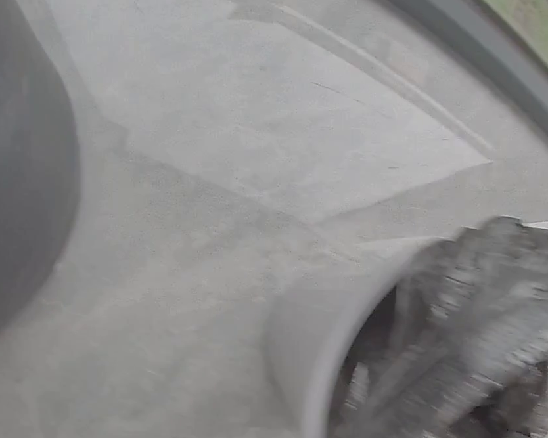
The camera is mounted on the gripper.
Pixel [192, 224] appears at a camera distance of 37.6 centimetres.
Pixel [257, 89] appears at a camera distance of 40.6 centimetres.
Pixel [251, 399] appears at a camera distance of 36.6 centimetres.
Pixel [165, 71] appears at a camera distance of 38.5 centimetres.
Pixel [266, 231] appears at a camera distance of 39.1 centimetres.
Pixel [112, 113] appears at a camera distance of 36.9 centimetres.
